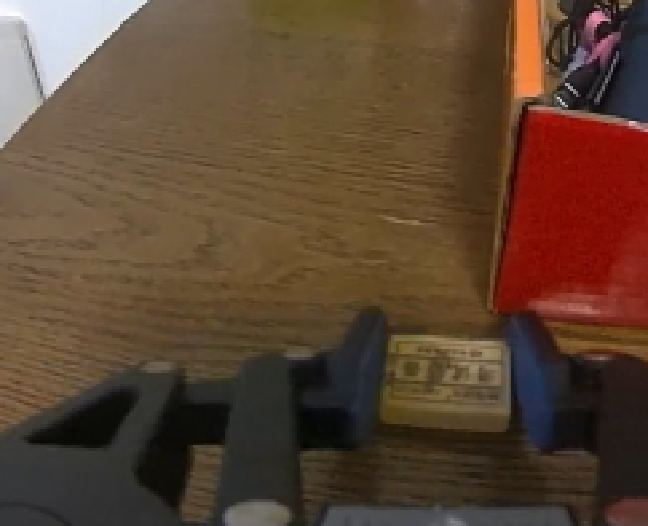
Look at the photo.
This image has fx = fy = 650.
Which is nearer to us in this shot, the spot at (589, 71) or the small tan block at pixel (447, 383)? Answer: The small tan block at pixel (447, 383).
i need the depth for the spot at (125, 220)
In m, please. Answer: Roughly 0.215 m.
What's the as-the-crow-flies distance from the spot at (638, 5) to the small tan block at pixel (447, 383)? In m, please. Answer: Roughly 0.167 m.
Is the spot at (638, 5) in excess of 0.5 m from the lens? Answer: No.
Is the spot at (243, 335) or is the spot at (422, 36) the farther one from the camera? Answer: The spot at (422, 36).
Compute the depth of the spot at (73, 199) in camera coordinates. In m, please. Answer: Roughly 0.223 m.
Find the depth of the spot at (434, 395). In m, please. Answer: Roughly 0.152 m.
